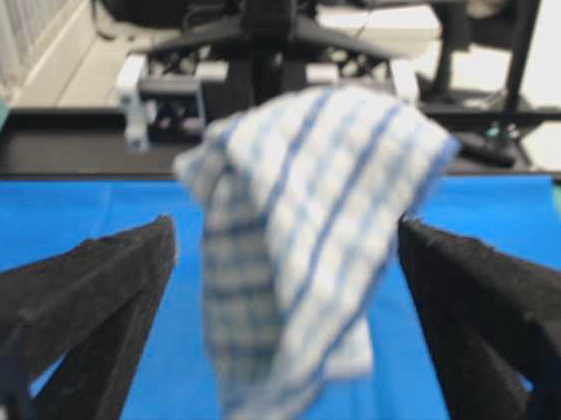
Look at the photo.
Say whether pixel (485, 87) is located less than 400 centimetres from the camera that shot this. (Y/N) Y
